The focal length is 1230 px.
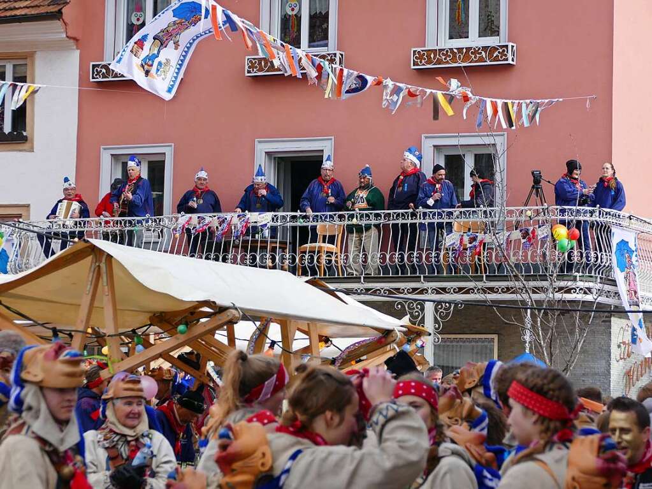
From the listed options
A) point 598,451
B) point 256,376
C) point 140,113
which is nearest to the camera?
point 598,451

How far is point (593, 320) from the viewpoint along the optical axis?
19.2 meters

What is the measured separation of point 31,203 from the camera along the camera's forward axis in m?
22.8

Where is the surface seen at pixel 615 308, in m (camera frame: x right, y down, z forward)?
(4.52, 1.01, 19.17)

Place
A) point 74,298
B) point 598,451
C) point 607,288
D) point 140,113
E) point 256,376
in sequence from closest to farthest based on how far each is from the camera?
point 598,451 < point 256,376 < point 74,298 < point 607,288 < point 140,113

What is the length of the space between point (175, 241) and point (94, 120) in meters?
3.15

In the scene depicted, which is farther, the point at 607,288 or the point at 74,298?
the point at 607,288

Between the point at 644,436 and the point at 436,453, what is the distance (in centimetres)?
146

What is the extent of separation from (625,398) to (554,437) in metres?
2.23

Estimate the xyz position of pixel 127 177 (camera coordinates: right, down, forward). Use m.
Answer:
(-3.58, -1.21, 22.17)

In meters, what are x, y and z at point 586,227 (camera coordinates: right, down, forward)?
(3.94, -0.26, 18.55)

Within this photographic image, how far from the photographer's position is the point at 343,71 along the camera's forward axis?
16625 millimetres

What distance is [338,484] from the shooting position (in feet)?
14.9

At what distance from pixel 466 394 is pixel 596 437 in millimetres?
2310

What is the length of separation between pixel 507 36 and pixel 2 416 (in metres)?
15.9

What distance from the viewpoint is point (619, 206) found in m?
18.9

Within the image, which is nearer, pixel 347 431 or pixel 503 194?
pixel 347 431

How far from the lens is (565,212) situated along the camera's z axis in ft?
60.7

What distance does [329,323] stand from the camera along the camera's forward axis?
1062 cm

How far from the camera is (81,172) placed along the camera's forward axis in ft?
74.8

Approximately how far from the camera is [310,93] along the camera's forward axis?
70.8ft

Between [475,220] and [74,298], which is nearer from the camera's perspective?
[74,298]

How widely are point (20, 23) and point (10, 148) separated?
7.68 ft
